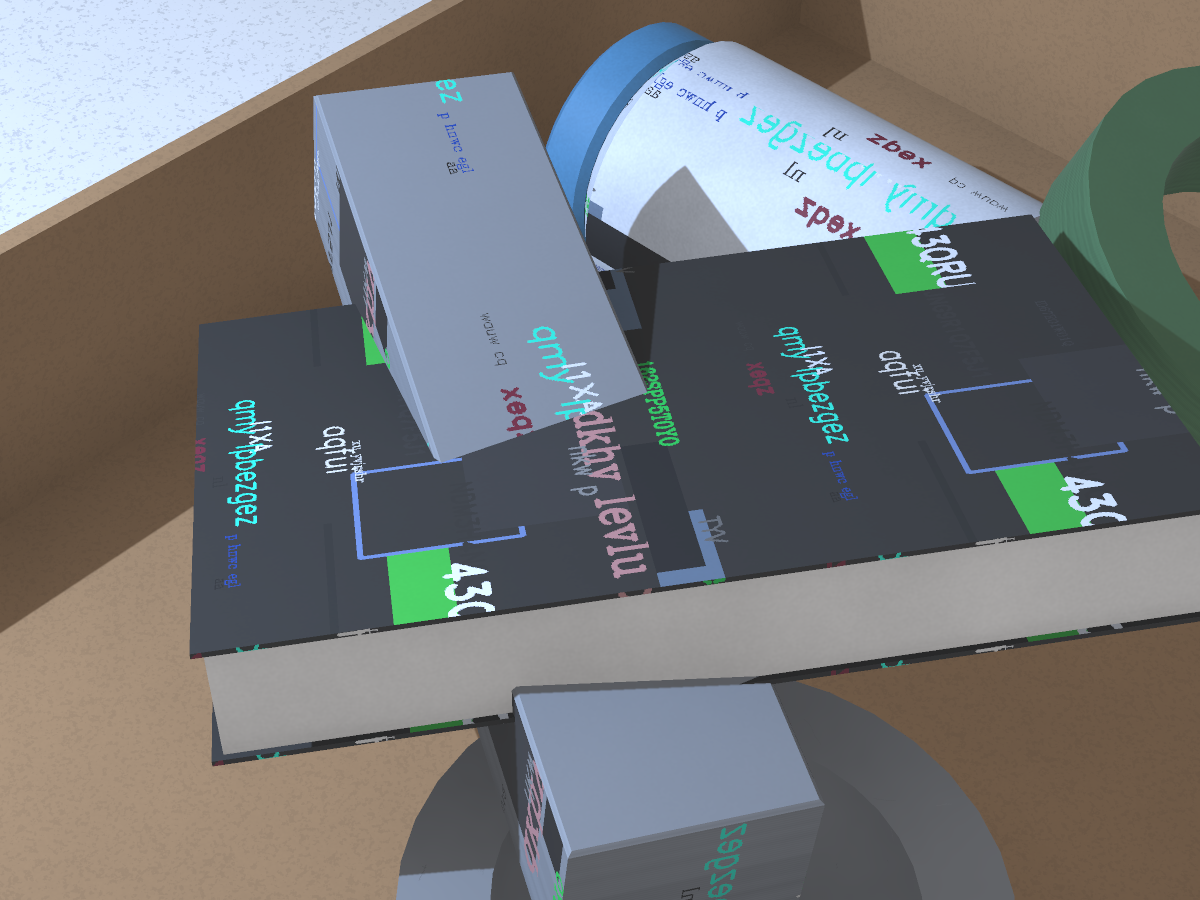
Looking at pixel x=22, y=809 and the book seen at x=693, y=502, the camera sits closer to the book seen at x=693, y=502.
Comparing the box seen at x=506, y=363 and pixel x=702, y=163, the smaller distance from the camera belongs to the box seen at x=506, y=363.
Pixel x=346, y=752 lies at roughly 19.3 in from the camera.
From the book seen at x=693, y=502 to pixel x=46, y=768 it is 6.4 in.
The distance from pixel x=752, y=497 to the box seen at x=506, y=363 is 2.5 in.
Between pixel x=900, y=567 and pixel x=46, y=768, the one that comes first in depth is pixel x=900, y=567.
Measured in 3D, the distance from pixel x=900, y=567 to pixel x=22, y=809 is 7.7 in.
